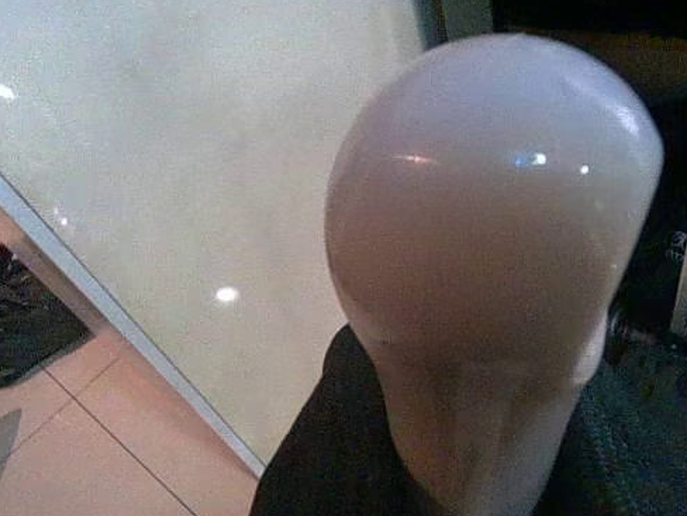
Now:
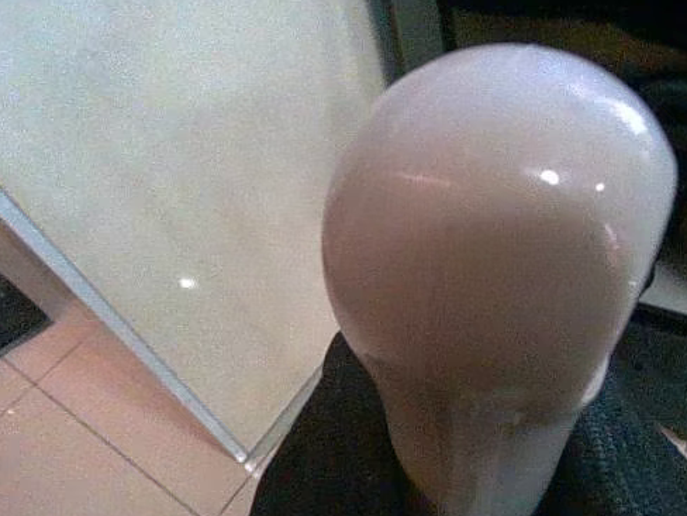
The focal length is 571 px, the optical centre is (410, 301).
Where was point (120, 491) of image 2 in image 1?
[147, 512]
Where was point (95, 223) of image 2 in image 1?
[127, 239]
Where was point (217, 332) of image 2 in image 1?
[250, 354]
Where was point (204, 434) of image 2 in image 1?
[235, 458]
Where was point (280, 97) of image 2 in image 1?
[324, 112]
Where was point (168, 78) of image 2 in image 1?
[208, 90]
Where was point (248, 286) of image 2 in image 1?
[284, 307]
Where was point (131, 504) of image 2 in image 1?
out of view
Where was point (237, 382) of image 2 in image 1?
[269, 407]
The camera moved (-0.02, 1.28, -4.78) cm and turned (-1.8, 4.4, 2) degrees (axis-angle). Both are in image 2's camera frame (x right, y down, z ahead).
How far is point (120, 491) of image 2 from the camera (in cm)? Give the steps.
Match in image 1: (147, 512)
Lens distortion: small
Corrected for the turn = (147, 512) rotated by (1.8, -4.4, -2) degrees = (103, 510)
Parallax in y = 510 - 491 = 19 px
Pixels from centre = 510 - 301 = 209 px
Depth = (focal length * move down - pixels from centre * move ahead) / parallax = (571 * 1.28 - 209 * (-4.78)) / 19 = (730.88 - (-999.02)) / 19 = 1729.9 / 19 = 91.0 cm
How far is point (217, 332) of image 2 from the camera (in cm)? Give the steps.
Match in image 1: (250, 354)
Lens distortion: small
Corrected for the turn = (250, 354) rotated by (1.8, -4.4, -2) degrees = (204, 343)
Parallax in x = 204 - 217 = -13 px
Pixels from centre = 204 - 410 = -206 px
Depth = (focal length * move right - pixels from centre * move ahead) / parallax = (571 * (-0.02) - (-206) * (-4.78)) / (-13) = (-11.42 - 984.68) / (-13) = -996.1 / (-13) = 76.6 cm
